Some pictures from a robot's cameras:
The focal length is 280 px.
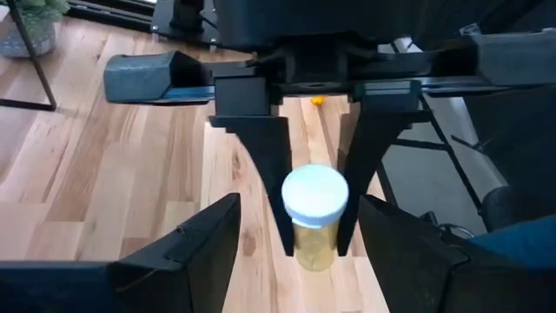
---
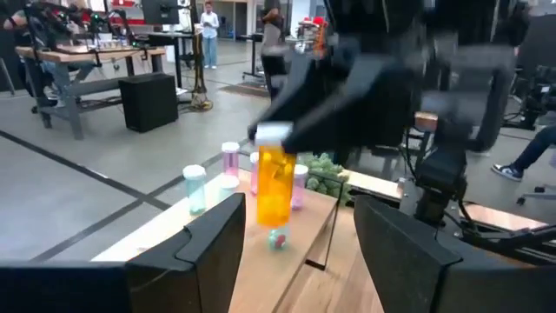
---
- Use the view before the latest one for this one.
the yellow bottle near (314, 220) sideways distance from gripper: 0.003 m to the right.
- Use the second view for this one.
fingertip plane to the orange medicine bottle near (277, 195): 0.048 m.
